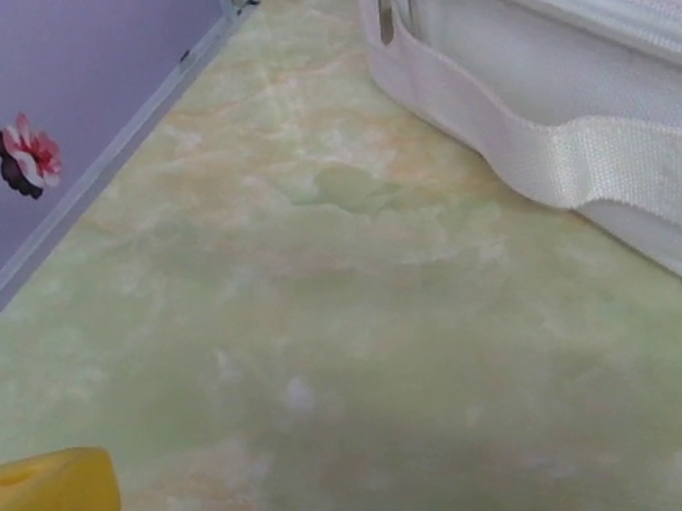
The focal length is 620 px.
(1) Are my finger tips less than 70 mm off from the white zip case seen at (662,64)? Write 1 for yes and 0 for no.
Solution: 0
